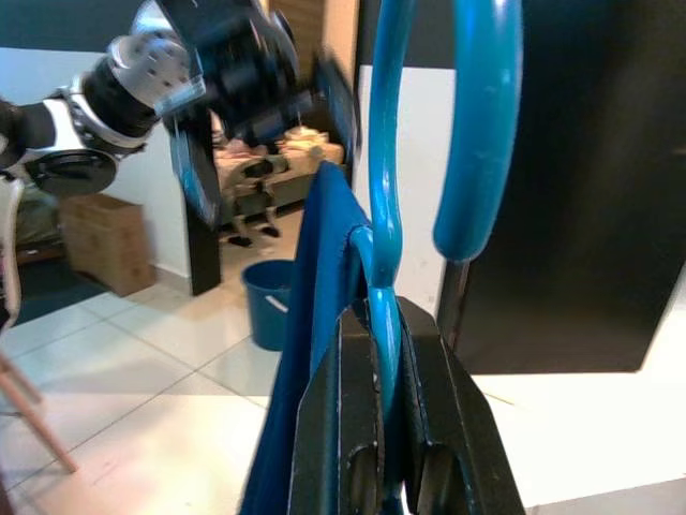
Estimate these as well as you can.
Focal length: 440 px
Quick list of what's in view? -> Gripper jaws, blue hook-shaped piece, blue fabric, another robot arm, bucket, cardboard box, tiled floor
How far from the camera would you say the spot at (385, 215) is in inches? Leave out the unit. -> 3.4
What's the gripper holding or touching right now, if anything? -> It's gripping a glossy blue hooked piece, with blue fabric hanging beside it.
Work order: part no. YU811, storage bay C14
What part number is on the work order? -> YU811
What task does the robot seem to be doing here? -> It seems to be handling a blue hanger-like piece together with some blue fabric, maybe hanging up a garment.
